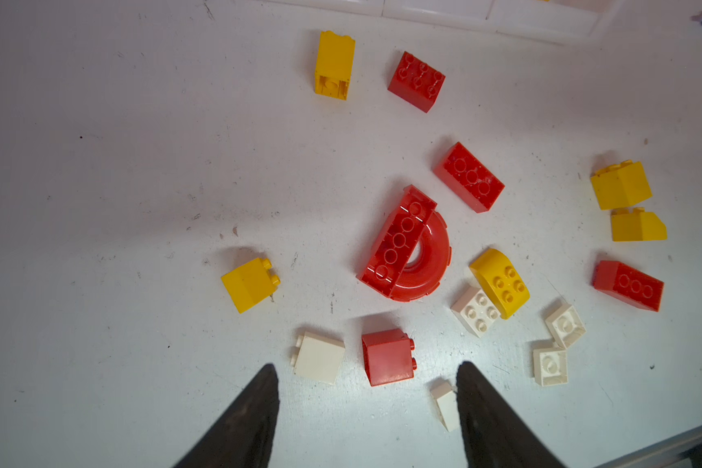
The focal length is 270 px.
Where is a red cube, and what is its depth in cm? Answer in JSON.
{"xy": [387, 357], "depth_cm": 23.3}
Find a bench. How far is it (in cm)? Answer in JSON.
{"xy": [119, 156], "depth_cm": 23.6}
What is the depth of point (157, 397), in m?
0.228
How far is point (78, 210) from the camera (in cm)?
22.8
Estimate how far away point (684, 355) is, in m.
0.321
